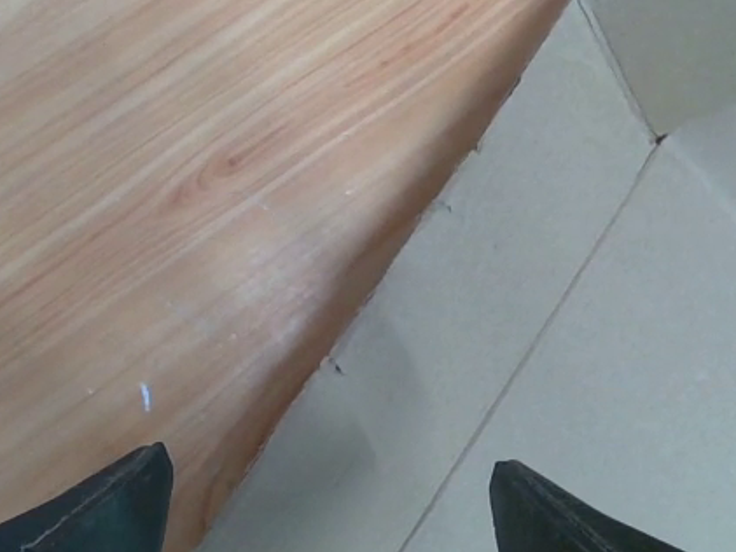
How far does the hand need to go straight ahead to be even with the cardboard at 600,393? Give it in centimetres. 5.8
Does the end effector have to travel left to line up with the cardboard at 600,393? No
